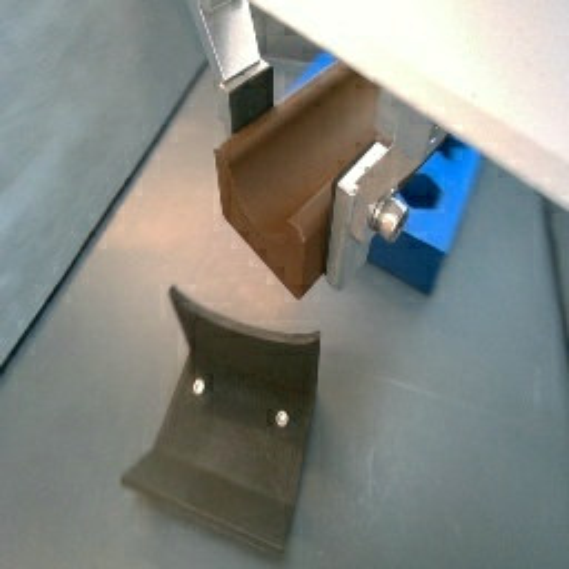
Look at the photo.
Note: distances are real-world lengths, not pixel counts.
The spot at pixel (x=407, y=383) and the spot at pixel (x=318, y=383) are 7.8 centimeters apart.
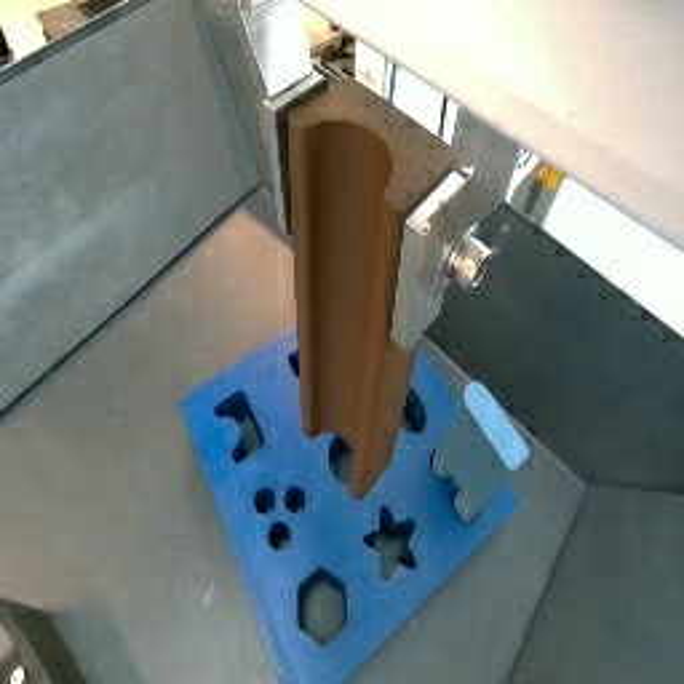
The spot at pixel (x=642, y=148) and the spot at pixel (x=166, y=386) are 45.9 centimeters apart.
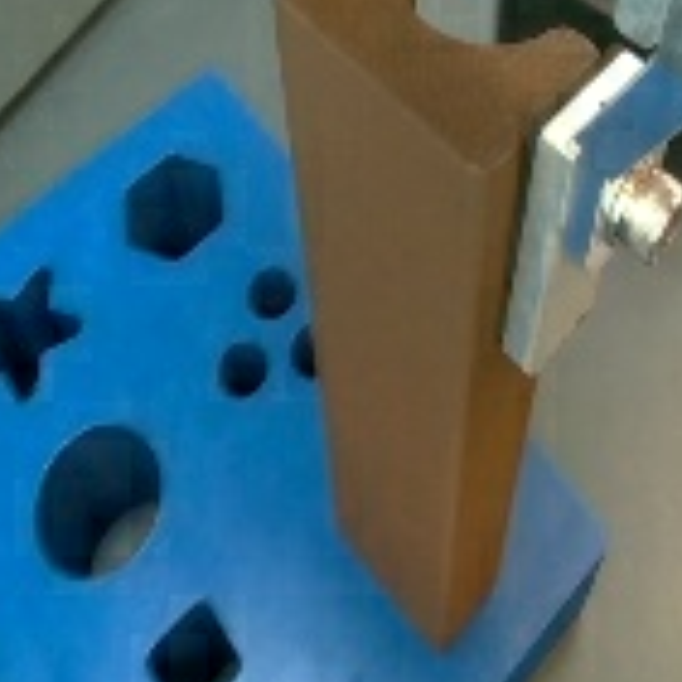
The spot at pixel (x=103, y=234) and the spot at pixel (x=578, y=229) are 23.6 centimeters apart.
